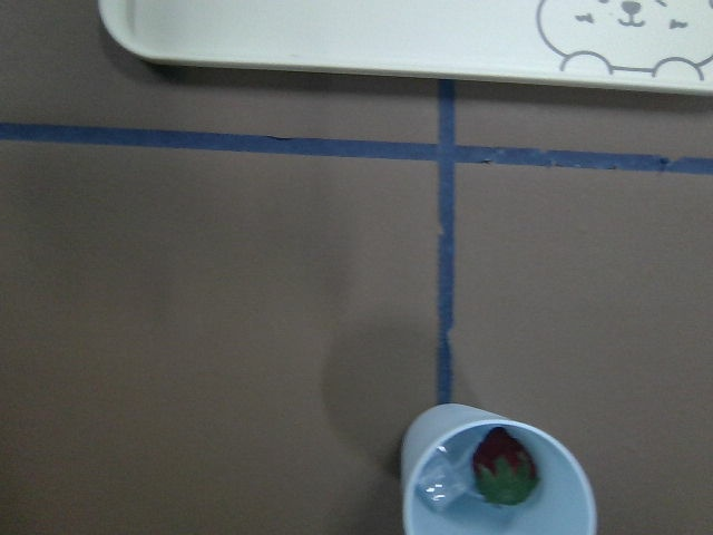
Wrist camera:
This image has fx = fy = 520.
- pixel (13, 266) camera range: 28.8 cm
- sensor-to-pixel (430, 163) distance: 29.8 cm
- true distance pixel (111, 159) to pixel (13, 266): 8.1 cm
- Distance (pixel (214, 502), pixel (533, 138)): 27.3 cm
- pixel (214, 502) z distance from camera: 28.5 cm
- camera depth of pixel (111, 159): 29.3 cm
